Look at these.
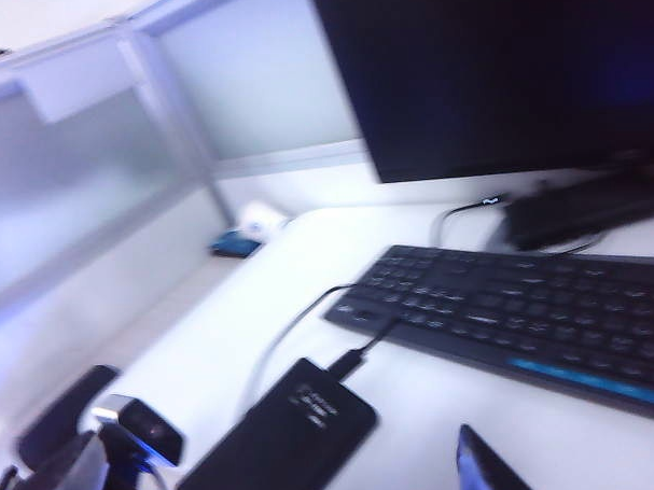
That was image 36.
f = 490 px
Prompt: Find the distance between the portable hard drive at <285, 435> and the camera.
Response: 0.294 metres

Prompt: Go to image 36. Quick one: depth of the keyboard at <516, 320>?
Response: 0.402 metres

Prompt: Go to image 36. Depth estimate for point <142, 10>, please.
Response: 0.803 metres

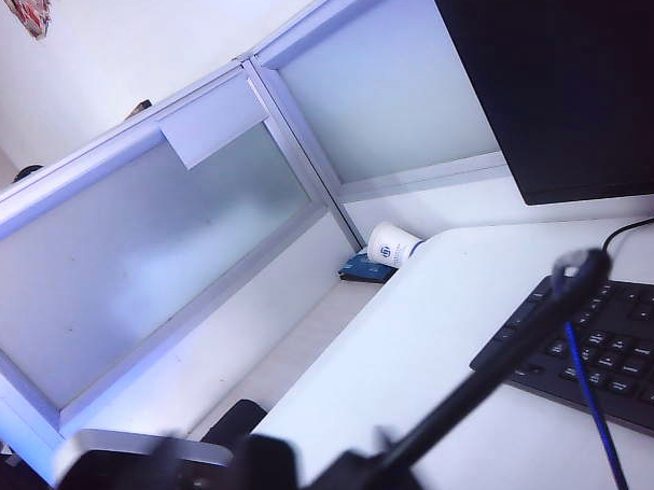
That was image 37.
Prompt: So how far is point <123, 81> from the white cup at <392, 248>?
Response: 1.021 metres

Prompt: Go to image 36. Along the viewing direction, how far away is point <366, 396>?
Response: 0.424 metres

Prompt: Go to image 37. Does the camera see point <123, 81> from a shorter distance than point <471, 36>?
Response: Nope

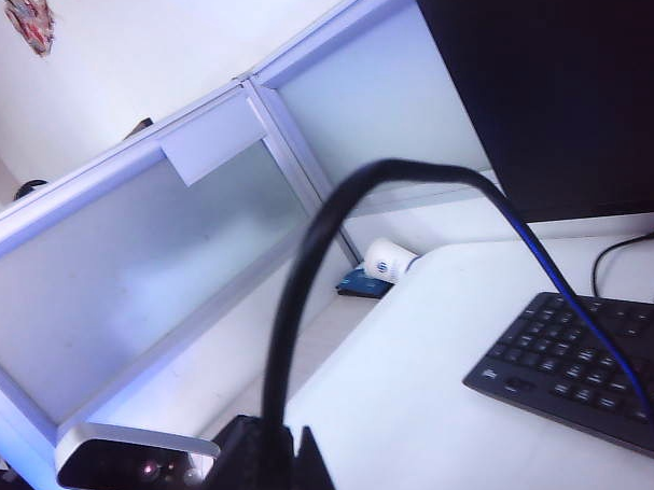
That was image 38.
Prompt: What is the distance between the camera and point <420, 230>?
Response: 0.810 metres

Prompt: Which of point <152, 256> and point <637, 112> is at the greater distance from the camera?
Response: Point <152, 256>

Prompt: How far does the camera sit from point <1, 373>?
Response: 0.660 metres

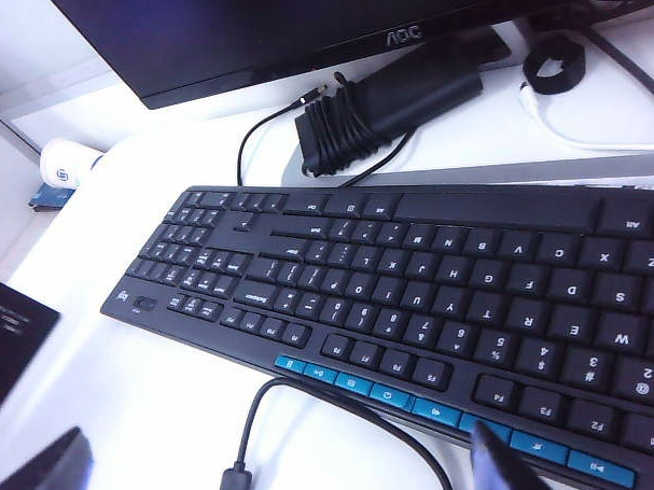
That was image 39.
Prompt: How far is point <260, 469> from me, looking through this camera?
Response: 0.273 metres

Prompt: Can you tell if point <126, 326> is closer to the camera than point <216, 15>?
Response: Nope

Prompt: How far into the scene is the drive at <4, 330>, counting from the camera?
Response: 0.385 metres

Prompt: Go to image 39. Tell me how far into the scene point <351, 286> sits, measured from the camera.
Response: 0.290 metres

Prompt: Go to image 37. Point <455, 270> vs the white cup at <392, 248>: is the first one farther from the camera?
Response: Nope

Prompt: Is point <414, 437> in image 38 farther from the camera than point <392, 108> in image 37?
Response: Nope

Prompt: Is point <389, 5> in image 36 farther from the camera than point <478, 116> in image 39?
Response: Yep

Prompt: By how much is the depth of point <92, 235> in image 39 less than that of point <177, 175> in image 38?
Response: 0.262 metres

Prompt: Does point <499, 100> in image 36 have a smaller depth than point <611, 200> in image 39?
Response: Nope

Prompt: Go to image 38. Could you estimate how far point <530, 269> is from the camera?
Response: 0.604 metres

